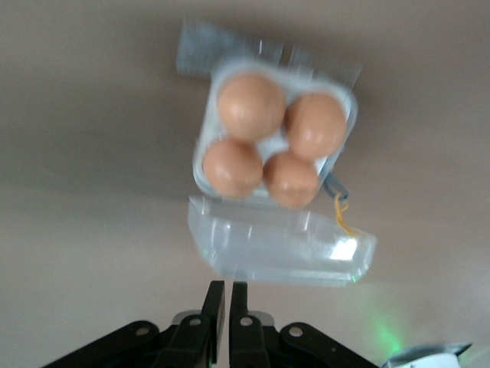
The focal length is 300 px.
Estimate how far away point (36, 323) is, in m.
0.360
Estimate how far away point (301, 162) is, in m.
0.226
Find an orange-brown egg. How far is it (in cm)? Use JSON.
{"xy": [291, 180], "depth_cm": 22.7}
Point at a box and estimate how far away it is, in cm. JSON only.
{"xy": [344, 96], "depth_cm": 22.5}
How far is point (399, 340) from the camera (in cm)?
59.4
